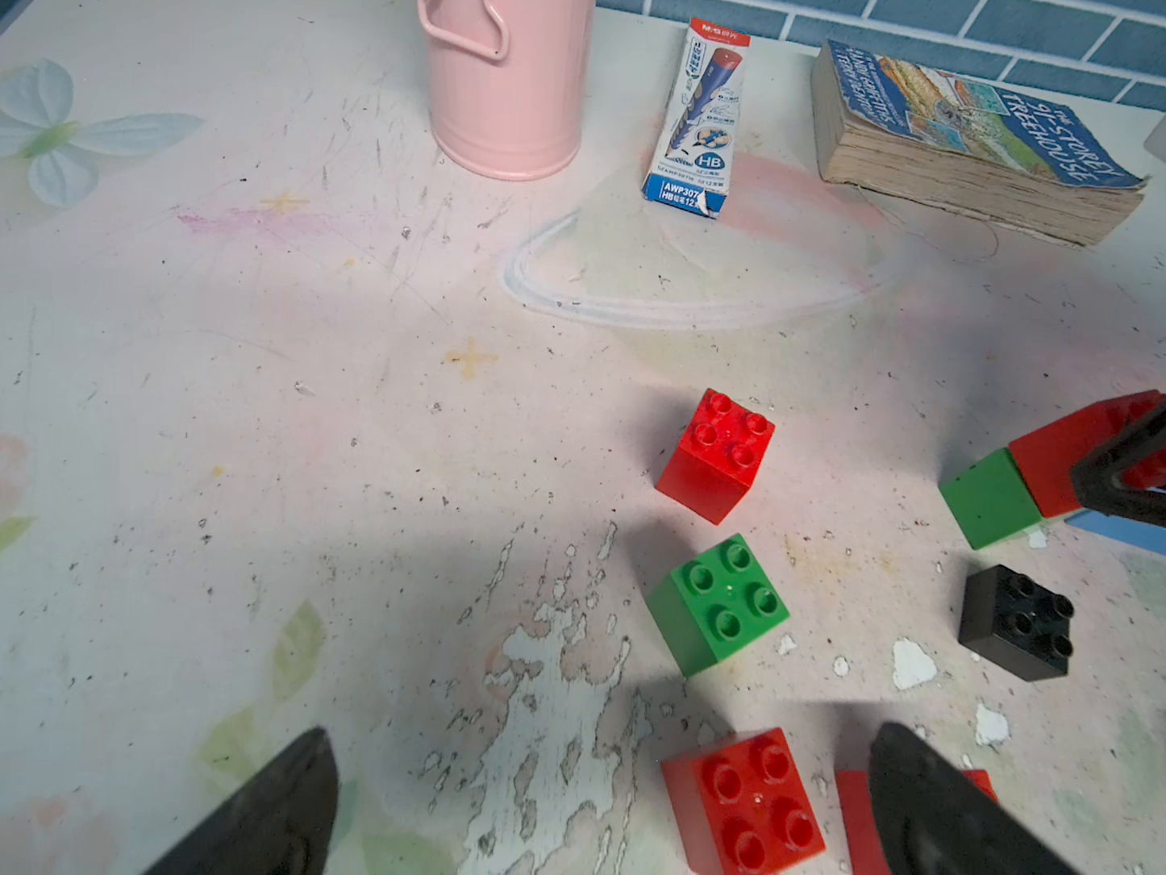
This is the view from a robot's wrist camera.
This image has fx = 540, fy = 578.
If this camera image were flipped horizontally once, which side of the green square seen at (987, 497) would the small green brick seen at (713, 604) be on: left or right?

right

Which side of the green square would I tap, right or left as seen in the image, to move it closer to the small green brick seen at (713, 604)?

right

